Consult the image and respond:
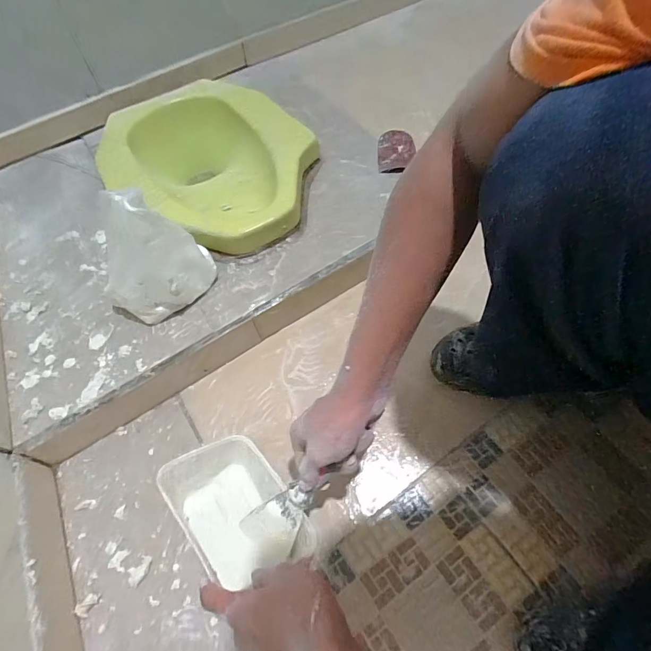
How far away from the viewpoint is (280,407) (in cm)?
59.6

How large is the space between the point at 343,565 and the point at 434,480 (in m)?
0.158

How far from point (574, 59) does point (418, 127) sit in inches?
37.25

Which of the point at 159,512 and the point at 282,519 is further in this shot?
the point at 159,512

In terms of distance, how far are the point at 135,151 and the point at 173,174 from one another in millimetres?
100

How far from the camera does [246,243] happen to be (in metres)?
0.631

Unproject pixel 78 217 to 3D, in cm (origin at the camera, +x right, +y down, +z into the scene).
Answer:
(-44.5, -19.5, 71.7)

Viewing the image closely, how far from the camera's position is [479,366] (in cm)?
56.0

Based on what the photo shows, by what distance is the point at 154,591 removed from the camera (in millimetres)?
484

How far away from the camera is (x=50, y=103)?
907 millimetres

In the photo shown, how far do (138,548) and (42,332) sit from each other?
342 mm

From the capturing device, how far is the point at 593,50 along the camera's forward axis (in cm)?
21.1

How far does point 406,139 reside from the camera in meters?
0.762

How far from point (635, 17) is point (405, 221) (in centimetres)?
19.8

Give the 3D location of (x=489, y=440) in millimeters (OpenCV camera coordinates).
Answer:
(230, 161, 556)

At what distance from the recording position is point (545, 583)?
469 millimetres

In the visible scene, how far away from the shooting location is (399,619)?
1.514 ft

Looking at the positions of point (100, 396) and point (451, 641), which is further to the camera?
point (100, 396)

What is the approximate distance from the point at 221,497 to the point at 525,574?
386mm

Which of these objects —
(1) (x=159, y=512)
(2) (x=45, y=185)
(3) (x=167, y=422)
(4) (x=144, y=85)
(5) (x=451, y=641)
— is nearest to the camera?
(5) (x=451, y=641)

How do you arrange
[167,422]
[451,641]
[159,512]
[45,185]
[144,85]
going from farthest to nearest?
[144,85]
[45,185]
[167,422]
[159,512]
[451,641]

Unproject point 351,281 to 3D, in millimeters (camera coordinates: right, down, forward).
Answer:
(43, -74, 666)
